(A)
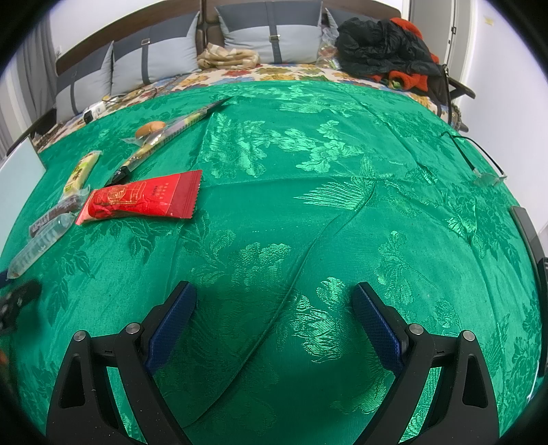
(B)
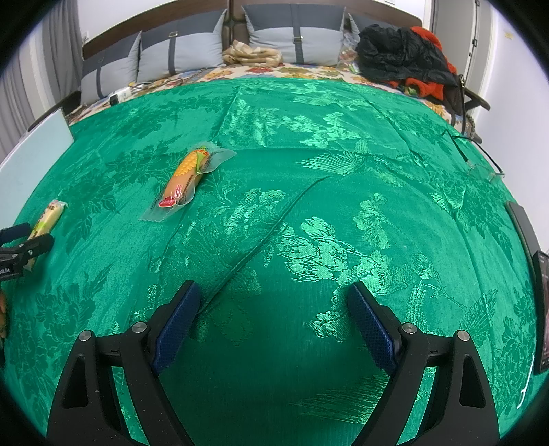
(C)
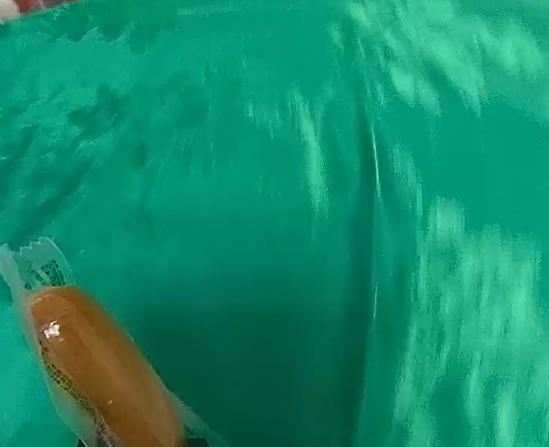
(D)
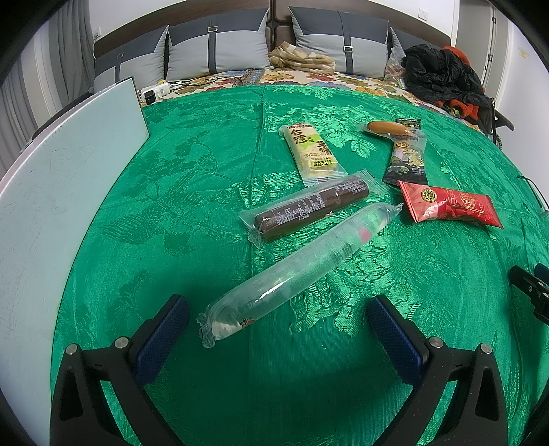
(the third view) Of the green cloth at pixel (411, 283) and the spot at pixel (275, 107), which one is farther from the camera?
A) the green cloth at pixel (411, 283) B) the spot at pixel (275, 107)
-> B
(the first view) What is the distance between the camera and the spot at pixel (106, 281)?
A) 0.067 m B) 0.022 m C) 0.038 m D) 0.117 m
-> D
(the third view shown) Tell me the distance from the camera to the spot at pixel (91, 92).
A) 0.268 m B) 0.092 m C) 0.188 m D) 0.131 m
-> A
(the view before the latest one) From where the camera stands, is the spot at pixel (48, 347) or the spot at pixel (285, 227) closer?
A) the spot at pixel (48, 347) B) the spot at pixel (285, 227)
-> A
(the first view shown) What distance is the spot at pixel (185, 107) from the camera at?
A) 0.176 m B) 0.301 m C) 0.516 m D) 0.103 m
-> B
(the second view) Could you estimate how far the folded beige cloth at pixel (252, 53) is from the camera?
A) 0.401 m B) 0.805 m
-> B
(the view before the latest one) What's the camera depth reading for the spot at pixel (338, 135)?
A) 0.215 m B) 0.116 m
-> A
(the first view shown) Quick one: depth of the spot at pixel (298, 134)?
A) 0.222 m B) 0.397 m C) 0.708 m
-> A
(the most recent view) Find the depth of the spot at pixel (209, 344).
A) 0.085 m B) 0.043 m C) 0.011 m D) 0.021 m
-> A
